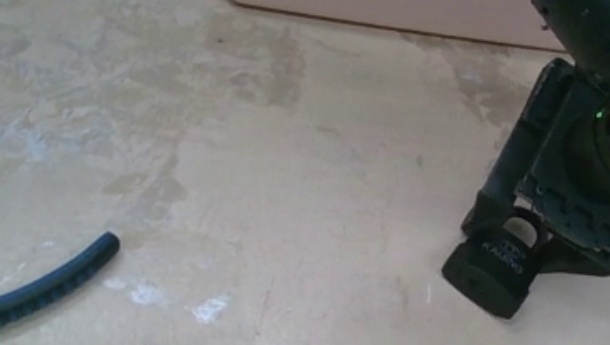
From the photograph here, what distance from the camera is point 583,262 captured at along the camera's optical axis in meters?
0.431

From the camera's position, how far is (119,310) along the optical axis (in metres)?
0.422

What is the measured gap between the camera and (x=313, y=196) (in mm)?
495

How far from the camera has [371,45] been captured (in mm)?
589

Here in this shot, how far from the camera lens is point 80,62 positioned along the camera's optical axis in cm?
51.5

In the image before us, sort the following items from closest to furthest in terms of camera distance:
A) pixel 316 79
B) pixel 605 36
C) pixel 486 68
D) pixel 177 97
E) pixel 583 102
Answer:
pixel 605 36
pixel 583 102
pixel 177 97
pixel 316 79
pixel 486 68

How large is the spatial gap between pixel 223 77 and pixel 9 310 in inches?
8.60

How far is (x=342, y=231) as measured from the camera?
19.02 inches

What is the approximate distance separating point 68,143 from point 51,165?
19 mm

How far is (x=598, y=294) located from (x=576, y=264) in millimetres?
81

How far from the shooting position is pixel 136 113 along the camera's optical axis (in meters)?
0.503

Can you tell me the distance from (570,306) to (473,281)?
0.283ft

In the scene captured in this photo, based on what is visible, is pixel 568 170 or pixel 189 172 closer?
pixel 568 170

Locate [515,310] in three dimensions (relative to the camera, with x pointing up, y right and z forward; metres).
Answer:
(-0.090, 0.138, 0.460)

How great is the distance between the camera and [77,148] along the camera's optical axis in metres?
0.477

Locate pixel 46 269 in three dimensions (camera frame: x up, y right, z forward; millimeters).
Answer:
(-55, -141, 427)

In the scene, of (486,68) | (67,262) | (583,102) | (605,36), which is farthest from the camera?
(486,68)

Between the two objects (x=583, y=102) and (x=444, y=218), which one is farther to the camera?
(x=444, y=218)

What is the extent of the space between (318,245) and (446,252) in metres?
0.090

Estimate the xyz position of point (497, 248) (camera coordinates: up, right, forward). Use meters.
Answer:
(-0.049, 0.124, 0.458)

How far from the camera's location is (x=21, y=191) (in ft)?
1.483

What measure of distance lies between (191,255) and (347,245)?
99mm

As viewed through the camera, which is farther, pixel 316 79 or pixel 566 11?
pixel 316 79
